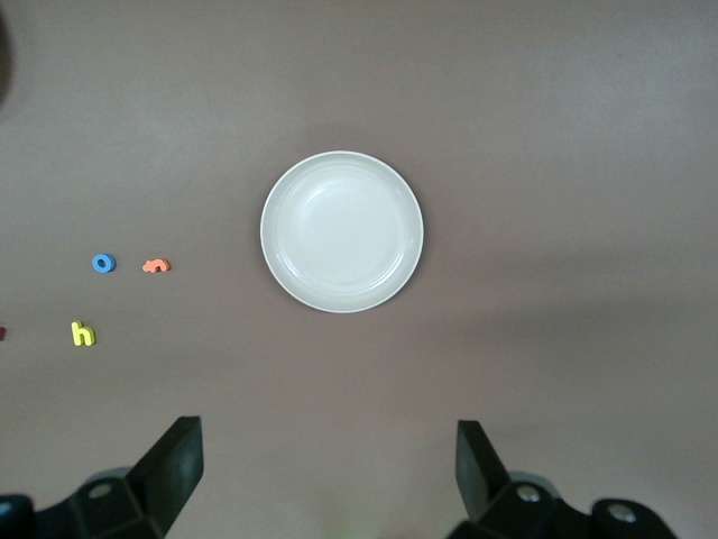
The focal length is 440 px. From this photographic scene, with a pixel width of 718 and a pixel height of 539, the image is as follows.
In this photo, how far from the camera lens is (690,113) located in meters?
0.52

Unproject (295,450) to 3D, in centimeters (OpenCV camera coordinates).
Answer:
(-9.5, 25.9, 62.3)

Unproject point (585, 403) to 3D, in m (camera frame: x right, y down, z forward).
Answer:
(0.309, 0.183, 0.597)

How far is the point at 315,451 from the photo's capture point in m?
0.62

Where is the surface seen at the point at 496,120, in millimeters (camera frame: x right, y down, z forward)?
(163, -182, 523)

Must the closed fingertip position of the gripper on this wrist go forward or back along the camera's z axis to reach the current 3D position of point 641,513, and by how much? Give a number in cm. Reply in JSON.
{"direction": "back", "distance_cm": 7.0}

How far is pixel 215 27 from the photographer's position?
50.6 cm

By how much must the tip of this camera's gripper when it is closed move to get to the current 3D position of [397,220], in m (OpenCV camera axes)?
(0.056, -0.123, 0.380)

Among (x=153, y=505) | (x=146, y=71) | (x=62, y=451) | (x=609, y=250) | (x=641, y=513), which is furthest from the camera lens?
(x=62, y=451)

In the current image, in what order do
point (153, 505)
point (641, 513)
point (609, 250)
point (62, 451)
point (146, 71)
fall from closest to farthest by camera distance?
point (641, 513)
point (153, 505)
point (146, 71)
point (609, 250)
point (62, 451)

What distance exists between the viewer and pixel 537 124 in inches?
20.59

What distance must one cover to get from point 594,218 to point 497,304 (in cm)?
16.2

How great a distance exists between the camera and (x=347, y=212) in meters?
0.55

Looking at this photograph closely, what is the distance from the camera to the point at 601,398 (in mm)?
595

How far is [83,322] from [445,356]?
1.625ft

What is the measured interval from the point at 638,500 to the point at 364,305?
0.50 m

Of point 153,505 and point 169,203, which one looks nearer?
point 153,505

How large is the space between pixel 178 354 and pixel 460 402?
1.294 feet

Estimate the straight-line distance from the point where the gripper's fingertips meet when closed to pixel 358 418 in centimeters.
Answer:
47.0

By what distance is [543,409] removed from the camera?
0.60 meters

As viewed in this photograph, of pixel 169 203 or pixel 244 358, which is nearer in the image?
pixel 169 203

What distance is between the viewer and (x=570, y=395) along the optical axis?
0.59 metres

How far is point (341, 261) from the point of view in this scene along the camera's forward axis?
0.56 m

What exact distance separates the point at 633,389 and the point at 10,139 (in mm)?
877

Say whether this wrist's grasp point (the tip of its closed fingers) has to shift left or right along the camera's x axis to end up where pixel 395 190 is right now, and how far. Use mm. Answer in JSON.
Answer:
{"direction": "right", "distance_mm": 52}

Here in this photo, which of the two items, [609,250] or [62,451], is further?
[62,451]

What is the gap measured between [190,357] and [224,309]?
0.09m
